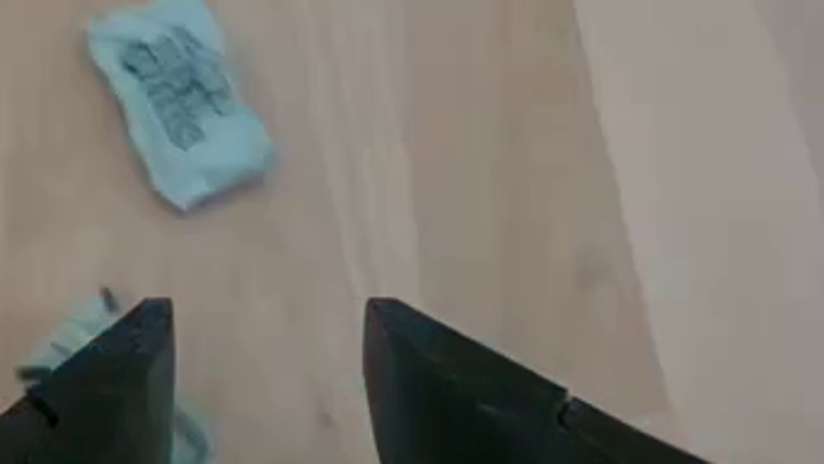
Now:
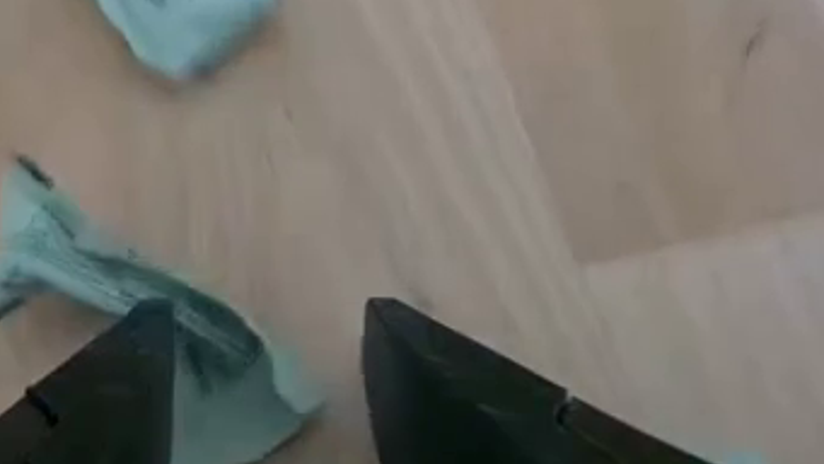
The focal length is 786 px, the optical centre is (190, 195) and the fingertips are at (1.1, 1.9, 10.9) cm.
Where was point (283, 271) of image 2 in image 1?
[236, 385]
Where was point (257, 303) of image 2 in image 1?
[211, 411]
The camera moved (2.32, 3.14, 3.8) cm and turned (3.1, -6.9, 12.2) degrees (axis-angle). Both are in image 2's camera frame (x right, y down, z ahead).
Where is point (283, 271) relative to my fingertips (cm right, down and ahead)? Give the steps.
Match in image 1: (236, 385)
Lens distortion: small
Without the rotation = (236, 385) rotated by (-3.1, 6.9, -12.2) degrees = (378, 409)
Disparity in y = 409 - 271 = 138 px
Pixels from centre = 409 - 195 = 214 px
Depth = (focal length × move down - pixels from centre × move ahead) / disparity = (786 × 3.14 - 214 × 3.8) / 138 = (2468.04 - 813.2) / 138 = 1654.84 / 138 = 12.0 cm
Right of the camera = (x - centre x) × depth / focal length = (283 - 190) × 12.0 / 786 = 1.4 cm
Down from the camera = (y - centre y) × depth / focal length = (271 - 195) × 12.0 / 786 = 1.2 cm
From the fingertips = (right, down, depth) - fingertips = (1.4, 1.2, 12.0) - (1.1, 1.9, 10.9) = (0.3, -0.7, 1.1) cm
Between the fingers? maybe
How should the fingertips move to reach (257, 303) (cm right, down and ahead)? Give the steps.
Match in image 1: (211, 411)
Lens distortion: small
Without the rotation = (211, 411) rotated by (-3.1, 6.9, -12.2) degrees = (358, 441)
Disparity in y = 441 - 303 = 138 px
Pixels from centre = 441 - 195 = 246 px
Depth = (focal length × move down - pixels from centre × move ahead) / disparity = (786 × 3.14 - 246 × 3.8) / 138 = (2468.04 - 934.8) / 138 = 1533.24 / 138 = 11.1 cm
Right of the camera = (x - centre x) × depth / focal length = (257 - 190) × 11.1 / 786 = 0.9 cm
Down from the camera = (y - centre y) × depth / focal length = (303 - 195) × 11.1 / 786 = 1.5 cm
From the fingertips = (right, down, depth) - fingertips = (0.9, 1.5, 11.1) - (1.1, 1.9, 10.9) = (-0.2, -0.4, 0.2) cm
Between the fingers? yes
